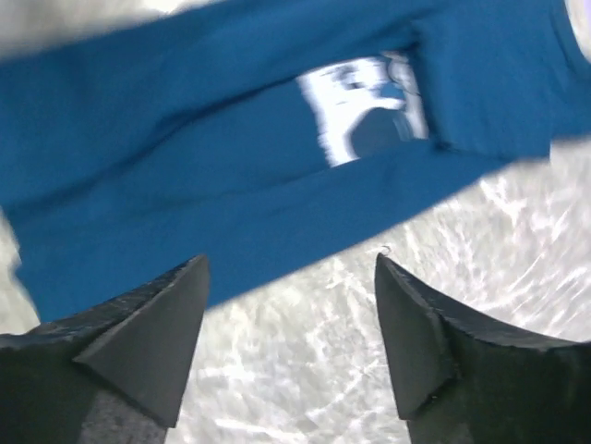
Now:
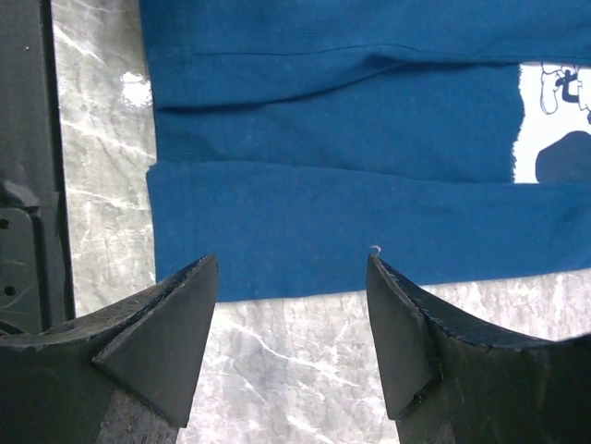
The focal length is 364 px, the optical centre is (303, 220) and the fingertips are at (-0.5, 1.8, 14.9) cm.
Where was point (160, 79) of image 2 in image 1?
out of view
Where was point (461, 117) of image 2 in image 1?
[267, 132]
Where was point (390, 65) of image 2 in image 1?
[188, 115]
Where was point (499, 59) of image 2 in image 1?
[278, 79]
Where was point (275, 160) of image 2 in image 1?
[121, 219]
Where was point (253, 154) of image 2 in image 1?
[101, 221]
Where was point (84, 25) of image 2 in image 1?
out of view
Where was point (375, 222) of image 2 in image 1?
[224, 240]
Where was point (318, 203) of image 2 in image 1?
[170, 240]
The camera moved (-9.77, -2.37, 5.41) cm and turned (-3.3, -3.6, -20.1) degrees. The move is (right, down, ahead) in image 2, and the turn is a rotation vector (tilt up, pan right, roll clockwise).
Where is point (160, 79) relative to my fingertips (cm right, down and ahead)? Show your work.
In image 1: out of view, so can't triangulate
Depth ≈ 22.1 cm
Right of the camera = (x − centre x) × depth ÷ focal length = (160 − 303) × 22.1 ÷ 364 = -8.7 cm
Down from the camera = (y − centre y) × depth ÷ focal length = (79 − 220) × 22.1 ÷ 364 = -8.6 cm
From the fingertips = (right, down, depth) − fingertips = (-8.7, -8.6, 22.1) − (-0.5, 1.8, 14.9) = (-8.2, -10.4, 7.2) cm
Would closing now pinch that exact spot? no
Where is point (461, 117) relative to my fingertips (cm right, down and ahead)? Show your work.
In image 1: (267, 132)
Lens distortion: small
Without the rotation = (267, 132) rotated by (3.3, 3.6, 20.1) degrees = (326, 107)
Parallax in x = 326 − 461 = -135 px
Pixels from centre = 326 − 303 = 23 px
Depth = (focal length × move right − pixels from centre × move ahead) ÷ parallax = (364 × (-9.77) − 23 × 5.41) ÷ (-135) = (-3556.28 − 124.43) ÷ (-135) = -3680.71 ÷ (-135) = 27.3 cm
Right of the camera ≈ 12.0 cm
Down from the camera ≈ -7.7 cm
From the fingertips = (right, down, depth) − fingertips = (12.0, -7.7, 27.3) − (-0.5, 1.8, 14.9) = (12.5, -9.5, 12.4) cm
Would closing now pinch that exact spot? no
